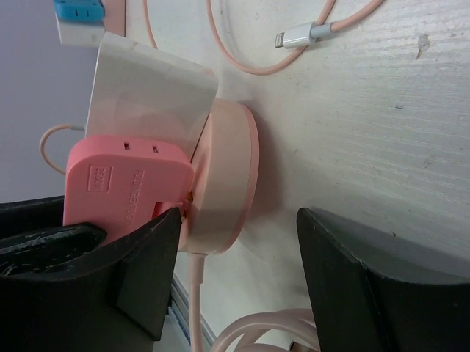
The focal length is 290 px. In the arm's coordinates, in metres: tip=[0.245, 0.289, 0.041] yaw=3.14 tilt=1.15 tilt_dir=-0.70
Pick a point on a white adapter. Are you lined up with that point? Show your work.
White adapter: at (74, 33)
Where the gripper would land if lowered vertically: (238, 215)
Error right in the picture ≈ -0.353 m
Error up in the picture ≈ 0.152 m
Picture right, in the arm's axes = (cos(yaw), sin(yaw)) = (cos(3.14), sin(3.14)) = (-1.000, 0.002)
Picture up, in the arm's axes = (-sin(yaw), cos(yaw)) = (-0.002, -1.000)
Move = error right · picture right + error up · picture up = -0.353 · (-1.000, 0.002) + 0.152 · (-0.002, -1.000) = (0.353, -0.153) m
New position = tip + move = (0.245, 0.289) + (0.353, -0.153) = (0.598, 0.136) m
Distance to move = √(0.353² + (-0.153)²) = 0.385 m
Lined up (within 0.02 m)? 0.385 ≥ 0.02, so no
